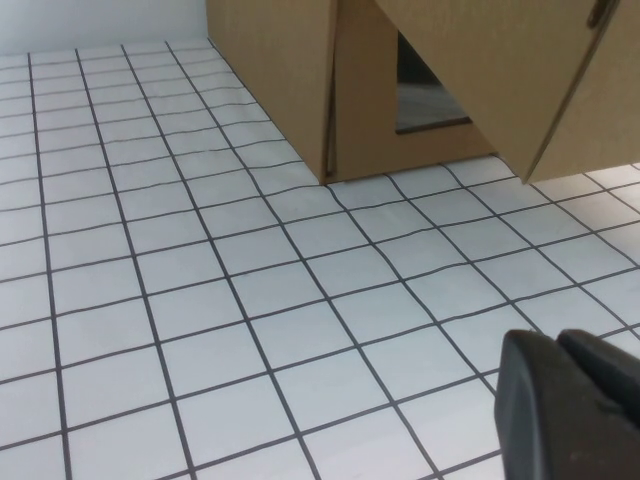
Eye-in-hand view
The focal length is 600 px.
### depth from camera for pixel (538, 320)
Measure in mm. Tell me briefly.
The camera sees pixel (538, 320) at a depth of 339 mm.

### What's the range from the camera to pixel (336, 315), in mm? Tell me briefly.
Pixel (336, 315) lies at roughly 335 mm from the camera.

### Less than 290 mm from the camera: is that where pixel (22, 212) is?
No.

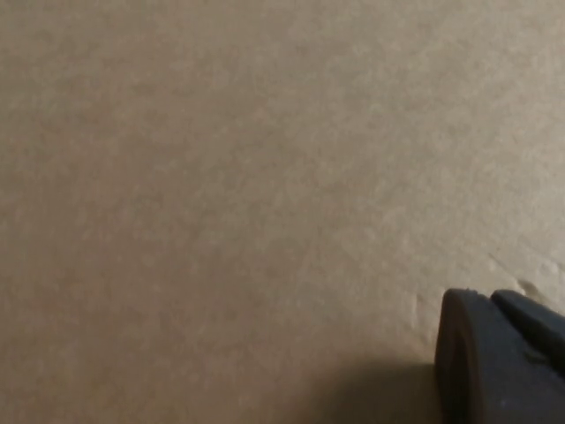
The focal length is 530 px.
### depth from camera for pixel (326, 356)
Measure in mm. Tell me briefly.
The camera sees pixel (326, 356) at a depth of 117 mm.

### What's the range from the camera to pixel (220, 139), in mm? Tell me briefly.
Pixel (220, 139) lies at roughly 146 mm from the camera.

### Less than 70 mm from the camera: is that where pixel (194, 30) is?
No.

